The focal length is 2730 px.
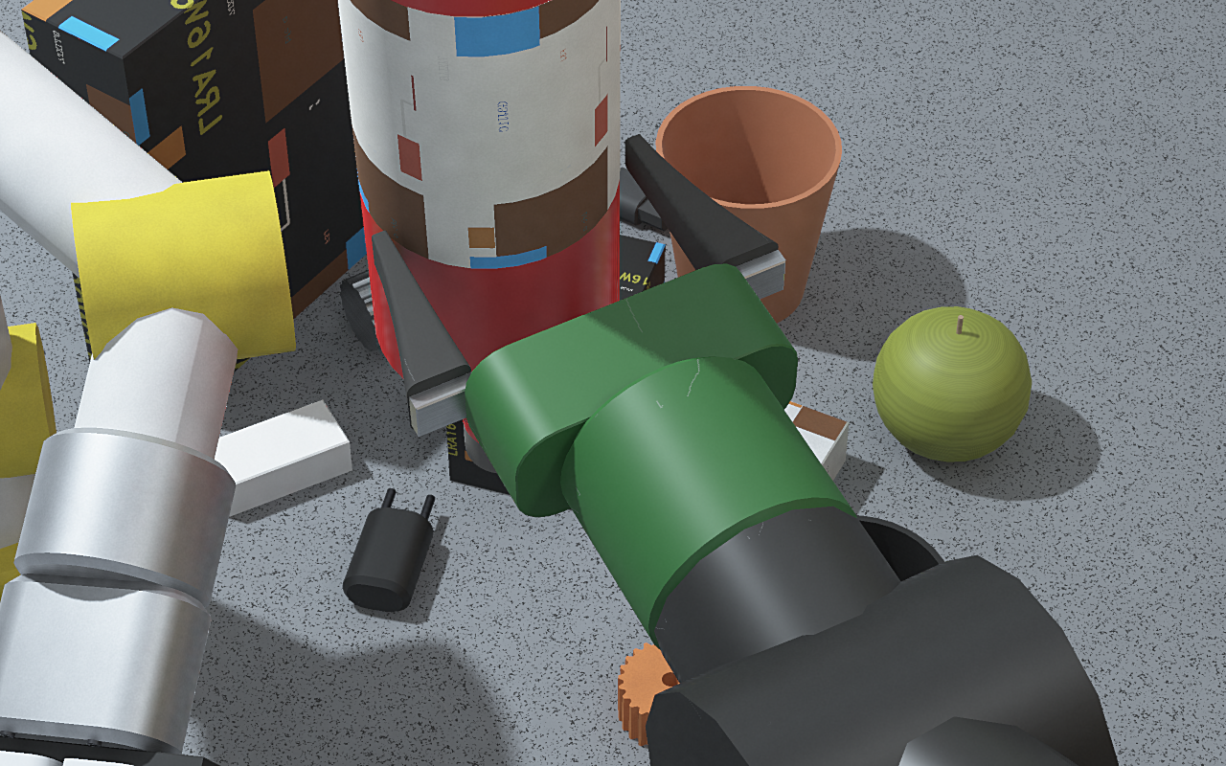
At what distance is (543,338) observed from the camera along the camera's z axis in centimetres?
84.6

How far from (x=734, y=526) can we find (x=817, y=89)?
0.748m

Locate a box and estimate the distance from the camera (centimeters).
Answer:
[283, 455], 128.3 centimeters

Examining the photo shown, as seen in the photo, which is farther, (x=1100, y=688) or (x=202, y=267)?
(x=1100, y=688)

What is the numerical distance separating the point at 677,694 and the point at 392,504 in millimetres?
552

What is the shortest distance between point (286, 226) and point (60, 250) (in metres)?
0.358

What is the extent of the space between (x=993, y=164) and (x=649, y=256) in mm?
240

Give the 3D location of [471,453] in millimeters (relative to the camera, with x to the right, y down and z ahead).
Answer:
(-53, 27, 1032)

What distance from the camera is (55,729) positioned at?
913 mm

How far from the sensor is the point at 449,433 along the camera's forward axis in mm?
1276

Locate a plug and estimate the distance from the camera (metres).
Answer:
[389,556], 1.239 metres

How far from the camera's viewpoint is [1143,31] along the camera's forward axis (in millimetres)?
1539

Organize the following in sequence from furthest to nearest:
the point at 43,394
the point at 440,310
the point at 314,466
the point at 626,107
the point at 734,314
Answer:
the point at 626,107
the point at 314,466
the point at 43,394
the point at 440,310
the point at 734,314

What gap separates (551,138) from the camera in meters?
0.850

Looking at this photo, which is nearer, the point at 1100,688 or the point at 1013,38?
the point at 1100,688

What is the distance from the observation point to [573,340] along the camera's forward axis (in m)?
0.845

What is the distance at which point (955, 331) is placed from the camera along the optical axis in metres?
1.274

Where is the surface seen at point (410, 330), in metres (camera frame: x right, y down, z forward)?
(-0.064, -0.016, 0.863)

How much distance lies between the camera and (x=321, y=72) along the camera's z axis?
130.1 centimetres
